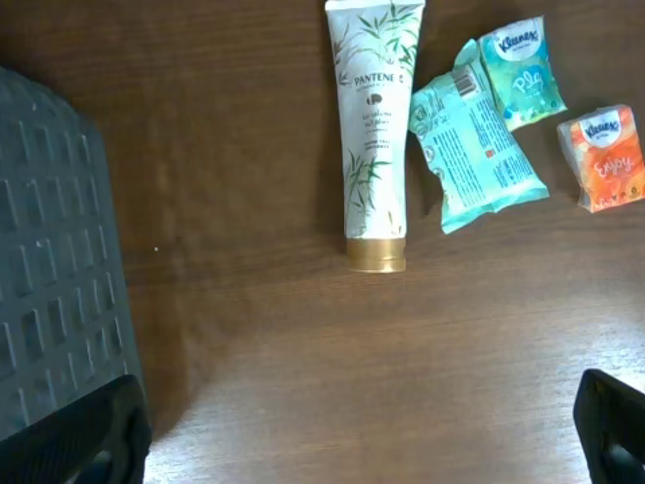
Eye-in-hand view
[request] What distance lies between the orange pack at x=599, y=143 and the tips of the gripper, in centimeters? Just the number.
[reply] 32.3
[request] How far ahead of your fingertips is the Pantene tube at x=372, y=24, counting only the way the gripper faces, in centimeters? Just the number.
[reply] 29.6
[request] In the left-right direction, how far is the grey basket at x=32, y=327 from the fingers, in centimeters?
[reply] 18.5 left
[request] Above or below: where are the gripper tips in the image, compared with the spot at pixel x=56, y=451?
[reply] above
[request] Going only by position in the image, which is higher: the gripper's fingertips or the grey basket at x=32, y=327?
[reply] the grey basket at x=32, y=327
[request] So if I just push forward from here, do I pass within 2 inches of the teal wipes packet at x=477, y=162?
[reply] no
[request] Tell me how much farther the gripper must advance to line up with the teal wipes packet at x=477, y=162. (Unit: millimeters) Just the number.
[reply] 250
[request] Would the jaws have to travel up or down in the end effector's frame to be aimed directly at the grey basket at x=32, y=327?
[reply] down
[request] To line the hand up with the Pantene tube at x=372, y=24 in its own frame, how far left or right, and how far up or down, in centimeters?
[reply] 0.7 right and 7.5 up
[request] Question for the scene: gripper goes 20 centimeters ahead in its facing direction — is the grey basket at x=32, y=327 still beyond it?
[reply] no
